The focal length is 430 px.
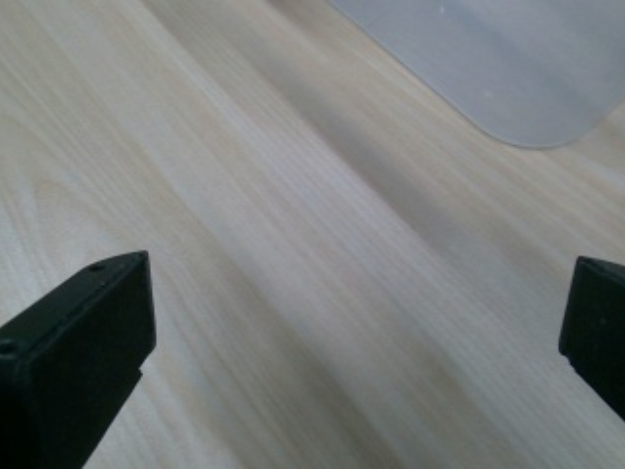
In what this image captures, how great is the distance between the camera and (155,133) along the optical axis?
163 millimetres

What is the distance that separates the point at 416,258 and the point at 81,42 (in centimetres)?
16.6

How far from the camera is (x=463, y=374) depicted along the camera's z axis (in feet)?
0.43

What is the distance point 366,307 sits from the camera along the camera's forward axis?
138 millimetres

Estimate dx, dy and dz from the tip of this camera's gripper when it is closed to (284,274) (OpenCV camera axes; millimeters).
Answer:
(-19, 7, 30)

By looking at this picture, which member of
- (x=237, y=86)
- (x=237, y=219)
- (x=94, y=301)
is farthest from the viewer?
(x=237, y=86)

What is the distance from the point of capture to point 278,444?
12.4 centimetres

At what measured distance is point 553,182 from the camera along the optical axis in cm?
15.2

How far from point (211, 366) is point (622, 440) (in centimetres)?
12.3

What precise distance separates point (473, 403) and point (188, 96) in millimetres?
150

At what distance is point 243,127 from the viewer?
16.3cm

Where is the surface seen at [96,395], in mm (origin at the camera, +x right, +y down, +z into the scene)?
(-34, 26, 67)

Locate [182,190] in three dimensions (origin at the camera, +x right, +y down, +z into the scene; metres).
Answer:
(-0.047, -0.016, 0.155)

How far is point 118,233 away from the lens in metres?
0.15

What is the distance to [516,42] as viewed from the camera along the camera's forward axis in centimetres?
17.5

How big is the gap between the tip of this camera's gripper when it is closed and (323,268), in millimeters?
31

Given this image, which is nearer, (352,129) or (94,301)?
(94,301)

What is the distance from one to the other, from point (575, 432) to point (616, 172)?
92mm

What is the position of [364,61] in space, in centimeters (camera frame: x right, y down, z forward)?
(2.1, -7.1, 17.4)

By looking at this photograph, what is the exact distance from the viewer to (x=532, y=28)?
0.18 metres

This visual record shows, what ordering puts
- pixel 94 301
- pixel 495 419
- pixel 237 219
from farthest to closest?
pixel 237 219
pixel 495 419
pixel 94 301

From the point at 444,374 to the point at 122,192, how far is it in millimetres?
127

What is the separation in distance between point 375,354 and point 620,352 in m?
0.07

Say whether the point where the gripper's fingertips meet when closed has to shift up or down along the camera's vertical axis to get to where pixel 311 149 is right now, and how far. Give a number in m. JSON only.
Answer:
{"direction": "up", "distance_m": 0.038}

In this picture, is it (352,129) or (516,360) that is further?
(352,129)

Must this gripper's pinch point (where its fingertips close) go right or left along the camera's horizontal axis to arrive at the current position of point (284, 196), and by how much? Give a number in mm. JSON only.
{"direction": "left", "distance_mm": 19}
